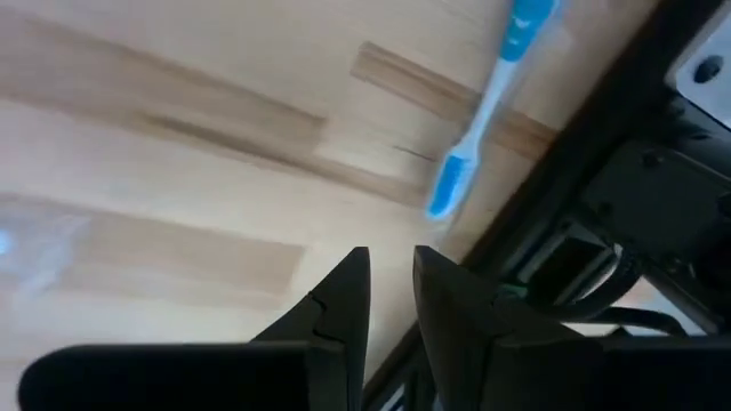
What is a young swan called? A young swan is called a cygnet.
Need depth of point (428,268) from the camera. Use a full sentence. Measured from the camera, point (428,268) is 9.0 cm away.
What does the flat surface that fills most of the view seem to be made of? Light-coloured wood
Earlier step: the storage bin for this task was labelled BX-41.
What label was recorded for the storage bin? The storage bin was labelled BX-41.
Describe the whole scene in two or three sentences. A blue and white toothbrush lies on a pale wooden surface with darker brown streaks. Two black gripper fingers reach in from the bottom edge, and dark equipment with black cables fills the right side. The picture is somewhat blurry, and there is a shiny, pale patch at the left edge.
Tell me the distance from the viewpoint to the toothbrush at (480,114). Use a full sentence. Relative to the camera, the toothbrush at (480,114) sits at a depth of 14.2 cm.
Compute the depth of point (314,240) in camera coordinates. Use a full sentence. Point (314,240) has a depth from the camera of 16.3 cm.
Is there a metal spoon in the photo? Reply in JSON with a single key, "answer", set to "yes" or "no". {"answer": "no"}
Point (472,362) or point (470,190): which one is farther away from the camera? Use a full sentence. Of the pair point (472,362) and point (470,190), the one farther out is point (470,190).
